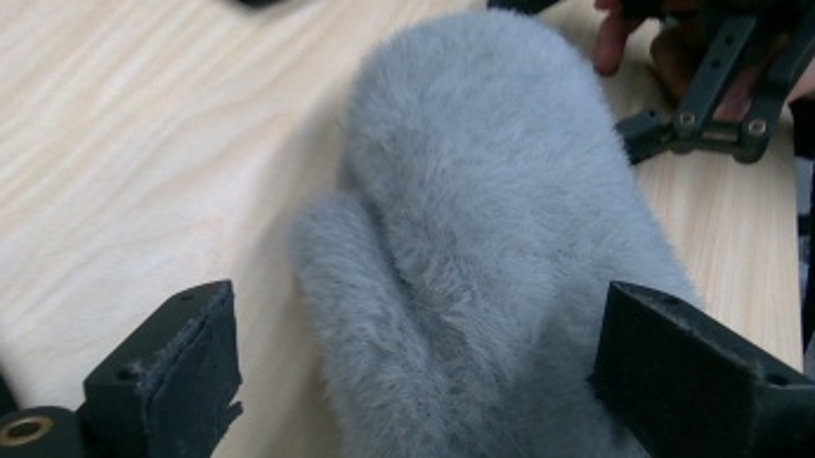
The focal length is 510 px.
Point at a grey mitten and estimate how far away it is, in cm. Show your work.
Pixel: (476, 234)
Edges: (328, 392), (677, 265)
Apparent span = √((677 - 328)² + (392 - 265)²) = 371 px
True span ≈ 9.3 cm
Distance from the camera = focal length · true span / apparent span = 510 · 9.3 / 371 = 12.8 cm
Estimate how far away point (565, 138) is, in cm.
14.9
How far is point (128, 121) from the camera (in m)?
0.179
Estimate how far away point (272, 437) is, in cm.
14.6
